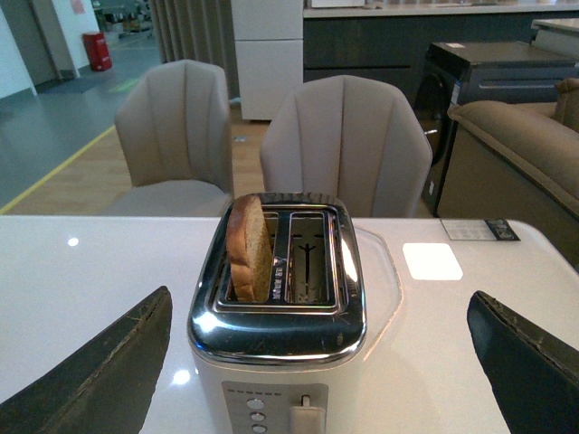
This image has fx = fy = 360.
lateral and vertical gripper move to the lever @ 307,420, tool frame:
0.007 meters right / 0.229 meters down.
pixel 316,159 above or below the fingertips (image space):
Above.
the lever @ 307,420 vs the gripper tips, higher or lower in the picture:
Lower.
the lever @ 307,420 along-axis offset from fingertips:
0.102 meters.
